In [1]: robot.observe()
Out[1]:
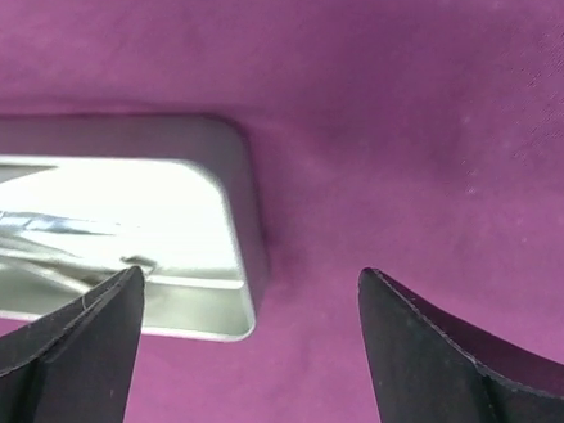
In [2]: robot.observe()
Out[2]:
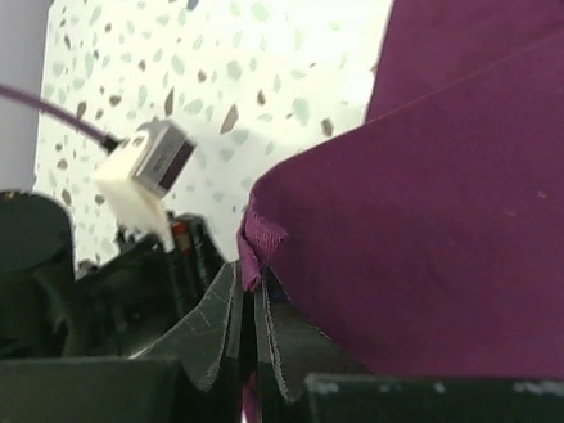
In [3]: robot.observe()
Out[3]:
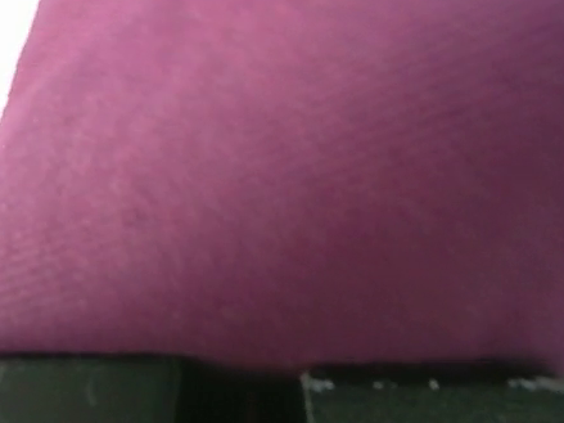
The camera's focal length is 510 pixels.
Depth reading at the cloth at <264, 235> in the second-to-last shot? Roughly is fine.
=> ~139 millimeters
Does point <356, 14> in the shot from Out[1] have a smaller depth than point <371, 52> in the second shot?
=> yes
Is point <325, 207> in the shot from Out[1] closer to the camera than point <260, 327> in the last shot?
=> no
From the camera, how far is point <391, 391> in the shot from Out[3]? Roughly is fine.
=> ~33 millimeters
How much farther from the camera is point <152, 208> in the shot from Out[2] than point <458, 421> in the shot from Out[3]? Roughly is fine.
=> 248 millimeters
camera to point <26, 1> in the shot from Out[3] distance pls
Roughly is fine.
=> ~491 millimeters
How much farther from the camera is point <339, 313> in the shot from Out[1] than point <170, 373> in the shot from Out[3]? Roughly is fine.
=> 192 millimeters
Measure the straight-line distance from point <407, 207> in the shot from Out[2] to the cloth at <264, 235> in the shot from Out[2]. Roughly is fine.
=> ~83 millimeters
